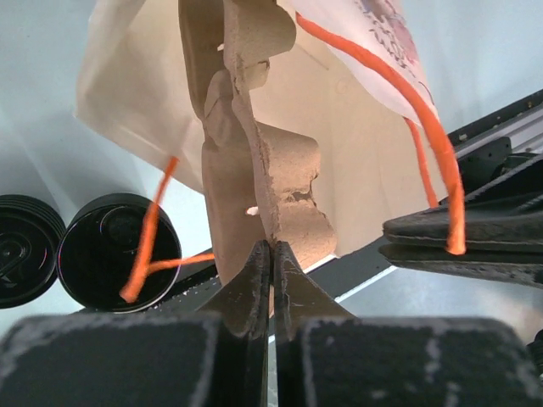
How far back from the lens is the carrier at (232, 153), in cm? Roughly is fine.
Answer: ~17 cm.
Depth of the spot at (418, 249) from the viewer, in cm? Roughly is fine.
Answer: ~12 cm.
Give the depth of the spot at (310, 237) relative to the camera. (Unit: cm) Roughly is fine.
Answer: ~17 cm.
the spot at (422, 33) further than 70 cm from cam
Write 1 for yes and 0 for no.
Answer: 0
how far is the spot at (422, 33) from the carrier at (232, 153) in real life
(Unit: cm) Roughly is fine.
Answer: ~45 cm.
distance camera the spot at (124, 226)
(Unit: cm) Roughly is fine.
Answer: ~36 cm.
